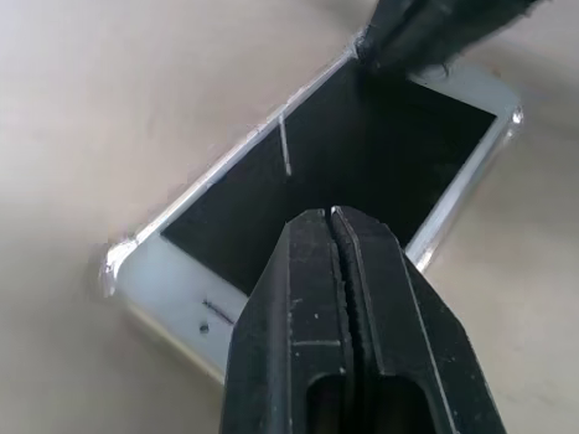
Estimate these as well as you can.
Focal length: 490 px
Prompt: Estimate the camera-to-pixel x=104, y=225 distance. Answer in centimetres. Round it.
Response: 12

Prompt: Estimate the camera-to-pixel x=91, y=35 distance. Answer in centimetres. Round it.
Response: 15

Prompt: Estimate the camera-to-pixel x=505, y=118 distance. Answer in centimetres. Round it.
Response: 14

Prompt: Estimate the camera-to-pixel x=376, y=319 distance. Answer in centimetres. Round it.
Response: 6

